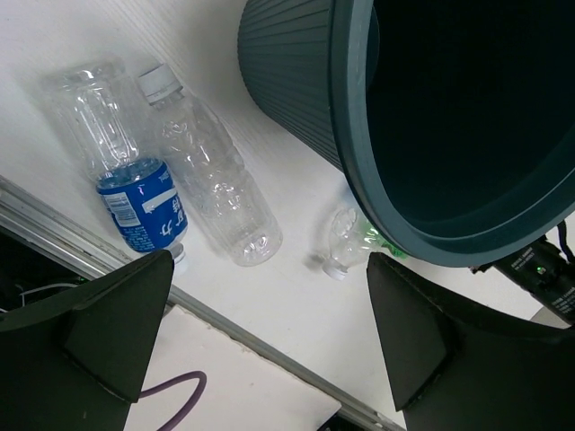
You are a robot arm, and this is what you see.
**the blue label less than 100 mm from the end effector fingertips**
No.

